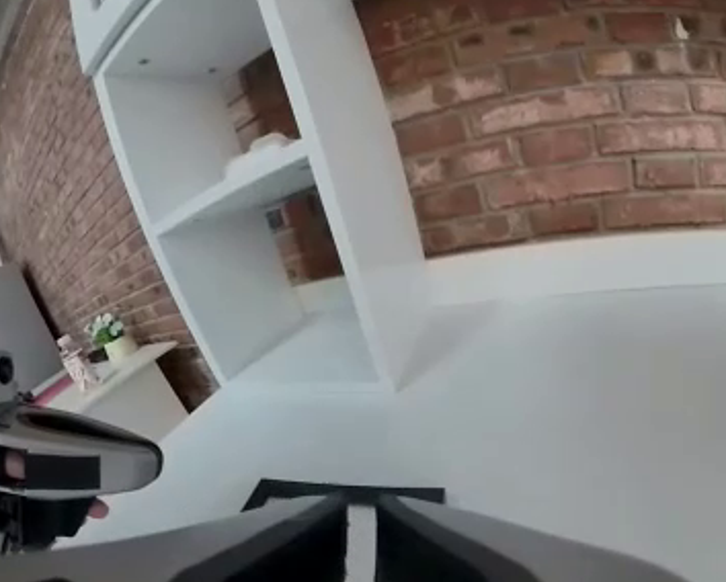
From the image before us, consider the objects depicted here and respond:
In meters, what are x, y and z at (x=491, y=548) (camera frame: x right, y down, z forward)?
(0.031, 0.060, 0.055)

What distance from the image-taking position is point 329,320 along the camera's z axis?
549mm

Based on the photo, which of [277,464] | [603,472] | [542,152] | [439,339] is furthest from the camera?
[542,152]

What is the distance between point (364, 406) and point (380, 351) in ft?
0.210

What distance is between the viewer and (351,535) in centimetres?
15.9

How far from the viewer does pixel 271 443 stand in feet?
0.937

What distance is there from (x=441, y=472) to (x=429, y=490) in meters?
0.029

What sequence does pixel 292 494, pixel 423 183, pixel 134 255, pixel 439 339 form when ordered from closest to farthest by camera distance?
pixel 292 494
pixel 439 339
pixel 423 183
pixel 134 255

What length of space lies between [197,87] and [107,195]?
0.714m

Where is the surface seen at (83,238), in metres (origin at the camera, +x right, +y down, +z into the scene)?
(-1.150, -0.261, 1.031)

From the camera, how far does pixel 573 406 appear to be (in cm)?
22.0

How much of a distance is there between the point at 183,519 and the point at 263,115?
68.0 centimetres

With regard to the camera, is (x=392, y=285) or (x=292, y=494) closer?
(x=292, y=494)

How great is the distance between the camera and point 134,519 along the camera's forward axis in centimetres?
21.5

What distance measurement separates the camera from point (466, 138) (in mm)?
480

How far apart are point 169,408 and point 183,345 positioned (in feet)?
0.750

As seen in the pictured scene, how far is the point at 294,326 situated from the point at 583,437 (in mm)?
490

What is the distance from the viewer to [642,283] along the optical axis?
364 mm

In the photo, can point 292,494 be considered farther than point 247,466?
No

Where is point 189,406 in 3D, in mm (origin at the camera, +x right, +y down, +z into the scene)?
(-745, 474, 1147)

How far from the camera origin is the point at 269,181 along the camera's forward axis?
0.324 metres

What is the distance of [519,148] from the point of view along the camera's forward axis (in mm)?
455

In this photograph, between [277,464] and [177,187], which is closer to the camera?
[277,464]
